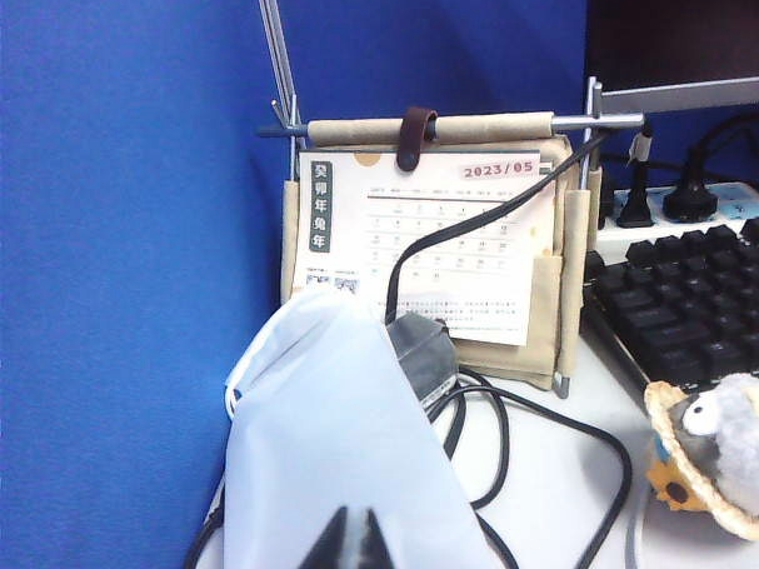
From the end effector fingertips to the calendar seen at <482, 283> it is 0.258 m.
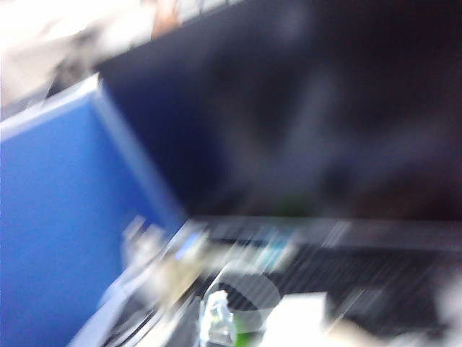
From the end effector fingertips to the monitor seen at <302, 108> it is 0.322 m.
